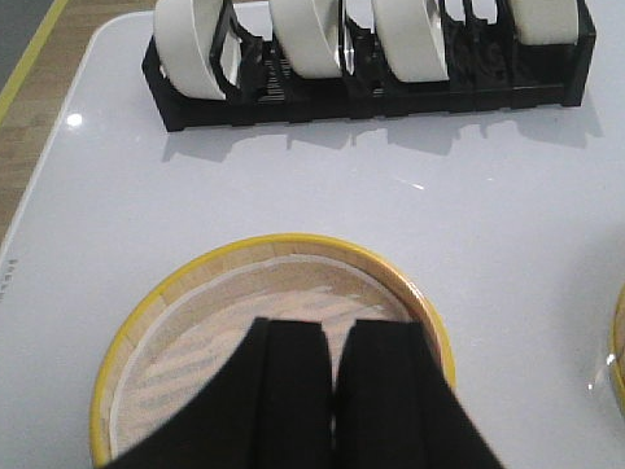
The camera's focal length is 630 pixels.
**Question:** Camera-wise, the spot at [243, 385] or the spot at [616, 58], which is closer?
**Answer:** spot at [243, 385]

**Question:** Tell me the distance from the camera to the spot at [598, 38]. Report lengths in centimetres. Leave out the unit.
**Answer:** 64.9

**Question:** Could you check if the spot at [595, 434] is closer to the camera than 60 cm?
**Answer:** Yes.

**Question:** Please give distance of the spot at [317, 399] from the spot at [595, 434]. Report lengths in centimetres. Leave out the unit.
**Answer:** 37.0

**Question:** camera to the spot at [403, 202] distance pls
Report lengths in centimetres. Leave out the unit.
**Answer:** 54.4

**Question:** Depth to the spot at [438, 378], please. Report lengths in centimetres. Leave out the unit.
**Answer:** 9.7

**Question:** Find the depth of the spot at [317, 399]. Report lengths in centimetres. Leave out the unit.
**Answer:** 9.1

